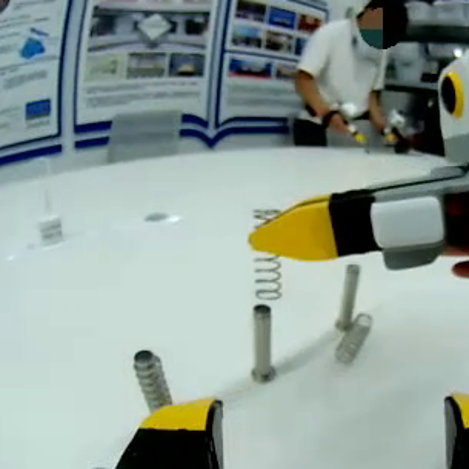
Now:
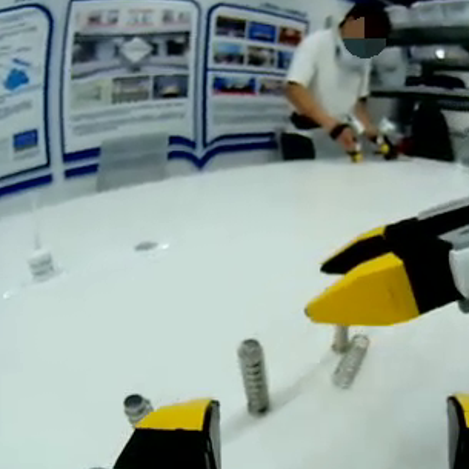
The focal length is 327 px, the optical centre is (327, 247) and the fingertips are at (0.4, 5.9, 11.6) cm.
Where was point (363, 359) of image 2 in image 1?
[365, 338]
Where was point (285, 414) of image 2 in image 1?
[289, 383]
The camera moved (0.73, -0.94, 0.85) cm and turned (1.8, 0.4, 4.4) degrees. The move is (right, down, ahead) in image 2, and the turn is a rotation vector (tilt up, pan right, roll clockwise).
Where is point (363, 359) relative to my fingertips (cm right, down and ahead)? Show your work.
In image 1: (365, 338)
Lens distortion: too large to triangulate
Depth by eye ≈ 25.0 cm
Right of the camera ≈ 2.8 cm
Down from the camera ≈ 9.0 cm
From the fingertips = (right, down, depth) - fingertips = (2.8, 9.0, 25.0) - (0.4, 5.9, 11.6) = (2.4, 3.1, 13.4) cm
Is that point where the fingertips would close? no
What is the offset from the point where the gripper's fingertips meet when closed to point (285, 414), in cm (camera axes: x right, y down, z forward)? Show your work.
In image 1: (289, 383)
Lens distortion: too large to triangulate
Depth by eye ≈ 19.8 cm
Right of the camera ≈ -2.9 cm
Down from the camera ≈ 11.2 cm
From the fingertips = (right, down, depth) - fingertips = (-2.9, 11.2, 19.8) - (0.4, 5.9, 11.6) = (-3.3, 5.3, 8.2) cm
Is that point where the fingertips would close? no
